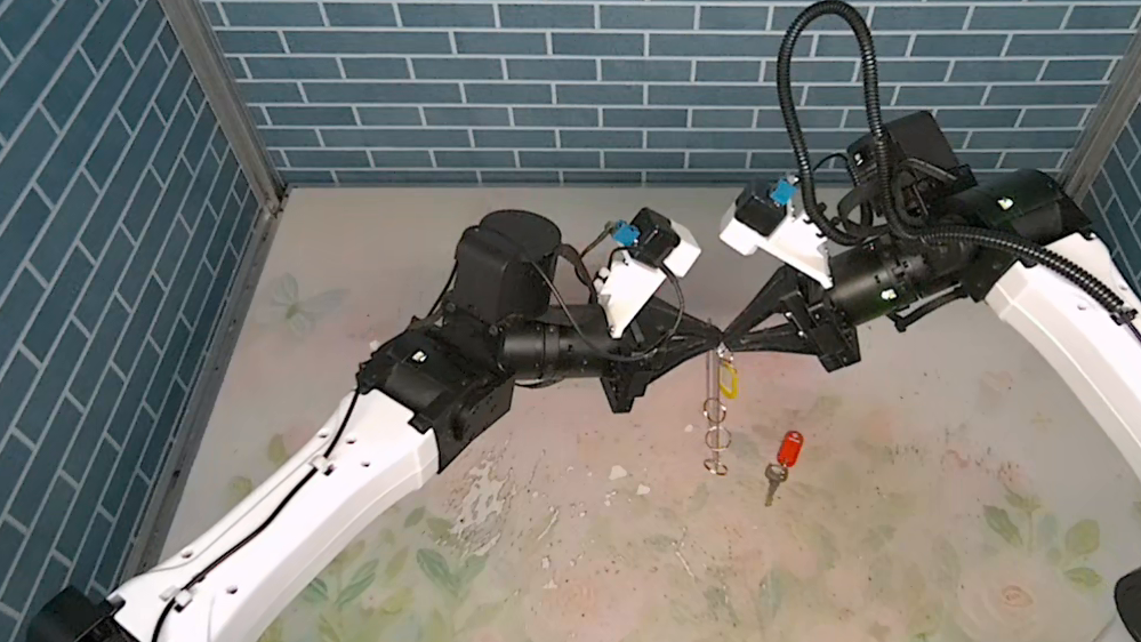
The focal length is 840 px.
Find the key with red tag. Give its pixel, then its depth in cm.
(788, 452), 96.5 cm
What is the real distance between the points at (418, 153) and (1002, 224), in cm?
90.3
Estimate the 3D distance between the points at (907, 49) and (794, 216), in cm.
57.8
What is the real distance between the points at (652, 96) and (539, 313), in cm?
61.7
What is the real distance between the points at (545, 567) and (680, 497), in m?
0.16
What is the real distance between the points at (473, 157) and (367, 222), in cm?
17.9
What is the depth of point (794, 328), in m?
0.66
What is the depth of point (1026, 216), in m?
0.53
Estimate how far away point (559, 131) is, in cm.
119.6
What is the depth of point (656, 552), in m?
0.90
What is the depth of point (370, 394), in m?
0.53
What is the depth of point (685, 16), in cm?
104.7
